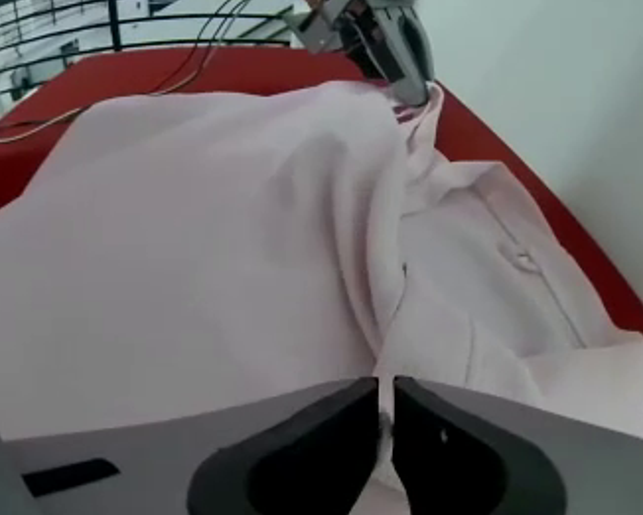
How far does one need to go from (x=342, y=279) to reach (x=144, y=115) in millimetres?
280

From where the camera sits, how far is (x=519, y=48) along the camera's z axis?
31.0 centimetres

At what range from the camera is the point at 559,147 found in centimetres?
27.8

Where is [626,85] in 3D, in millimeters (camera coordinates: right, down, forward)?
(301, -175, 173)

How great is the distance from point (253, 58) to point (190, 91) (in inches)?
8.02

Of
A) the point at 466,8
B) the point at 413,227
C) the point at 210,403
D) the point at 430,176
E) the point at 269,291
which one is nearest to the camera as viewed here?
the point at 210,403

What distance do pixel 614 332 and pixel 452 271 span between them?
143mm

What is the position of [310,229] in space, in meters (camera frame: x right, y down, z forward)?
(-0.008, -0.020, 0.213)

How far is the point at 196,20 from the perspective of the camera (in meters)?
1.863

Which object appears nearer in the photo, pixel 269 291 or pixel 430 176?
pixel 269 291

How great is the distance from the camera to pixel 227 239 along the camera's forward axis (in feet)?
0.656

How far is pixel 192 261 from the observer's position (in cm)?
18.5

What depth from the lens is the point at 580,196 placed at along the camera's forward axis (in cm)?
25.6

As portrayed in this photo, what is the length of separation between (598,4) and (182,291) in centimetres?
48.4

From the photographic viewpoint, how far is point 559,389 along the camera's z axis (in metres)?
0.132

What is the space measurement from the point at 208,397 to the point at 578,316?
0.248 meters

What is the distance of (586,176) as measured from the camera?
0.802ft

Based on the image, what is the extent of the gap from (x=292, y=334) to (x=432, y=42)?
2.290 feet

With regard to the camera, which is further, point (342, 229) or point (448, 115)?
point (448, 115)

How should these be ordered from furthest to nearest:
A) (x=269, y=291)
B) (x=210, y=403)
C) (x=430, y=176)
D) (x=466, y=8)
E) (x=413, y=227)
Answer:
(x=466, y=8) → (x=430, y=176) → (x=413, y=227) → (x=269, y=291) → (x=210, y=403)

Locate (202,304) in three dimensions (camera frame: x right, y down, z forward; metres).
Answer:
(-0.066, 0.026, 0.164)

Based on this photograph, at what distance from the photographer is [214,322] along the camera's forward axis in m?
0.157

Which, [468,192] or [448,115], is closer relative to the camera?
[468,192]
